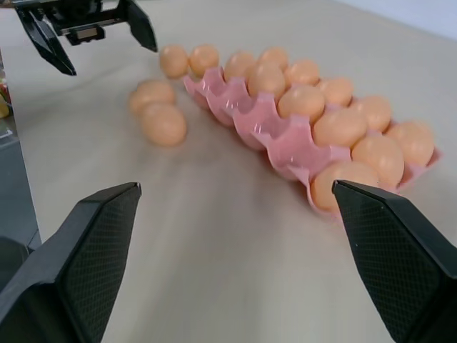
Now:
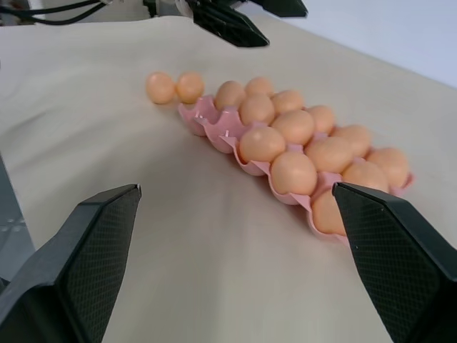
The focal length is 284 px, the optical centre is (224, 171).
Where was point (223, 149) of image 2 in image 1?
[225, 122]
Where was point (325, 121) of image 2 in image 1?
[340, 92]
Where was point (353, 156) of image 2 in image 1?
[367, 130]
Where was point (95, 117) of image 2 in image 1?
[105, 92]
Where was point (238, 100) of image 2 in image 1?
[247, 71]
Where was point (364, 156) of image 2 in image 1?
[382, 130]
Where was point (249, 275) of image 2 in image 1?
[239, 251]
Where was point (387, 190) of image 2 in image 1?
[402, 168]
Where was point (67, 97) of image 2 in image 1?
[81, 73]
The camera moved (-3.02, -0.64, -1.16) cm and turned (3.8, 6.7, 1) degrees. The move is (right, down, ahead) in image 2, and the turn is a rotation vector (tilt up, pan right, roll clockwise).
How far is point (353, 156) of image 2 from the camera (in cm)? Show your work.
Same point in image 1: (367, 130)
Lens distortion: small
Corrected for the turn = (367, 130) rotated by (-3.8, -6.7, -1) degrees = (326, 149)
Shift in x = 326 - 353 = -27 px
Pixels from centre = 326 - 224 = 102 px
Depth = (focal length * move right - pixels from centre * move ahead) / shift = (284 * (-3.02) - 102 * (-1.16)) / (-27) = (-857.68 - (-118.32)) / (-27) = -739.36 / (-27) = 27.4 cm
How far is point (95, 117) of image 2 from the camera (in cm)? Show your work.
Same point in image 1: (105, 92)
Lens distortion: small
Corrected for the turn = (105, 92) rotated by (-3.8, -6.7, -1) degrees = (65, 110)
Shift in x = 65 - 95 = -30 px
Pixels from centre = 65 - 224 = -159 px
Depth = (focal length * move right - pixels from centre * move ahead) / shift = (284 * (-3.02) - (-159) * (-1.16)) / (-30) = (-857.68 - 184.44) / (-30) = -1042.12 / (-30) = 34.7 cm
